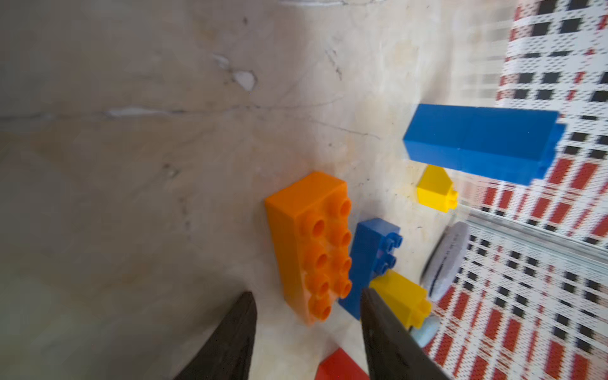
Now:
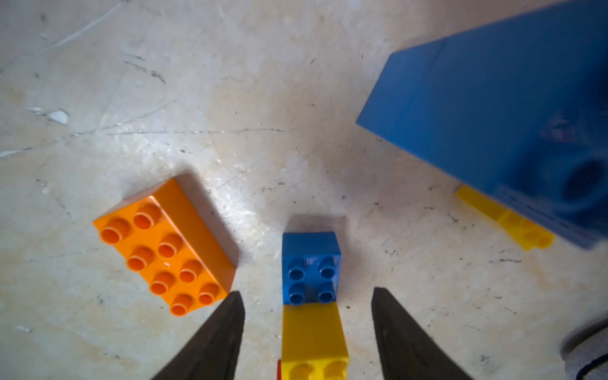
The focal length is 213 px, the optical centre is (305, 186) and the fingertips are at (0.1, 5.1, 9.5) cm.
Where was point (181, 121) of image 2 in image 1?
[338, 118]
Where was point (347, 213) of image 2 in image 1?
[385, 202]
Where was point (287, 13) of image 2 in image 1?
[400, 63]
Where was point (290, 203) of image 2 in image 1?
[368, 195]
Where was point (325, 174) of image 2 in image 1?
[385, 173]
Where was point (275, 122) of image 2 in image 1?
[379, 131]
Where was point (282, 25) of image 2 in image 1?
[397, 69]
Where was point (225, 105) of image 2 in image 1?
[363, 112]
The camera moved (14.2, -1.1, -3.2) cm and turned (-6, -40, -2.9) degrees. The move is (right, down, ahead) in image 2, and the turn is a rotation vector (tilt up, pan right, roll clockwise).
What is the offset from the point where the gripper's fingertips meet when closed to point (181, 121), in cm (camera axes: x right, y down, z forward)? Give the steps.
Match in image 1: (338, 118)
Lens distortion: small
Corrected for the turn = (338, 118) rotated by (6, 40, 2.9) degrees = (566, 55)
Parallax in x = 566 - 181 = 385 px
Pixels from centre = 566 - 305 = 261 px
Depth = (focal length * move right - pixels from centre * move ahead) / parallax = (213 * 14.2 - 261 * (-3.2)) / 385 = (3024.6 - (-835.2)) / 385 = 3859.8 / 385 = 10.0 cm
Right of the camera ≈ -5.9 cm
Down from the camera ≈ -2.8 cm
From the fingertips = (right, down, depth) - fingertips = (-5.9, -2.8, 10.0) - (0.1, 5.1, 9.5) = (-6.0, -7.9, 0.5) cm
Would closing now pinch that exact spot? no
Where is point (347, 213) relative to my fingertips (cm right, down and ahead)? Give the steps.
Match in image 1: (385, 202)
Lens distortion: small
Corrected for the turn = (385, 202) rotated by (6, 40, 2.9) degrees = (679, 196)
Parallax in x = 679 - 347 = 332 px
Pixels from centre = 679 - 305 = 374 px
Depth = (focal length * move right - pixels from centre * move ahead) / parallax = (213 * 14.2 - 374 * (-3.2)) / 332 = (3024.6 - (-1196.8)) / 332 = 4221.4 / 332 = 12.7 cm
Right of the camera = (x - centre x) * depth / focal length = (347 - 305) * 12.7 / 213 = 2.5 cm
Down from the camera = (y - centre y) * depth / focal length = (213 - 186) * 12.7 / 213 = 1.6 cm
From the fingertips = (right, down, depth) - fingertips = (2.5, 1.6, 12.7) - (0.1, 5.1, 9.5) = (2.4, -3.5, 3.2) cm
Would closing now pinch that exact spot? no
